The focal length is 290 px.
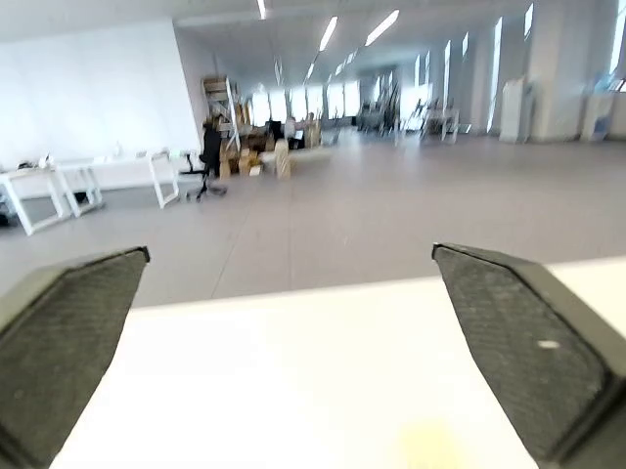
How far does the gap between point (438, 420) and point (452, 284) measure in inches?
9.71

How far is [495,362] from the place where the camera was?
2.75 inches

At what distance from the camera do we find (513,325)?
64 millimetres

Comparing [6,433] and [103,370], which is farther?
[103,370]

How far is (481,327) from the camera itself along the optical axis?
2.92 inches

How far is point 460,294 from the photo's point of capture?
83mm

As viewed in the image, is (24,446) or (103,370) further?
(103,370)

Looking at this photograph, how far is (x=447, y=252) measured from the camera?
0.287 ft

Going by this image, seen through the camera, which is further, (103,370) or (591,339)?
(103,370)

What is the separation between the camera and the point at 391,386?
0.310m

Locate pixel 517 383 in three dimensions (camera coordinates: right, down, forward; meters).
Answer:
(0.044, 0.029, 0.064)

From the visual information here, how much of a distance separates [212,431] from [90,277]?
0.271 metres

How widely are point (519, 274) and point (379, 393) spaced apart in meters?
0.281

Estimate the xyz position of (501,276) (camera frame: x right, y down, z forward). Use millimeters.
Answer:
(42, 7, 66)

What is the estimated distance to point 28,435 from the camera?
0.054 meters

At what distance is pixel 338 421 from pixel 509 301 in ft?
0.859

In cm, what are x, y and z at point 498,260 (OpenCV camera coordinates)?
(4.3, 0.3, 6.9)

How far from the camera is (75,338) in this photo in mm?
66

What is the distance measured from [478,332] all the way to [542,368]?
19 millimetres

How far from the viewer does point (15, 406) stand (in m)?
0.051
